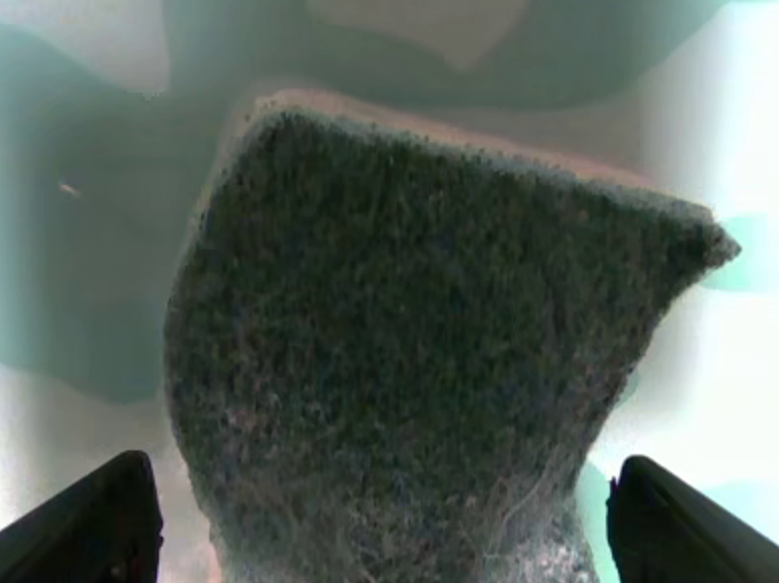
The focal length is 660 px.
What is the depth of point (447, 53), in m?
0.102
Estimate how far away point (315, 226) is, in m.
0.077
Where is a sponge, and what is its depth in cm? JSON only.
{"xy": [401, 378], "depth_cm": 8.1}
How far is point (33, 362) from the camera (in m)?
0.099
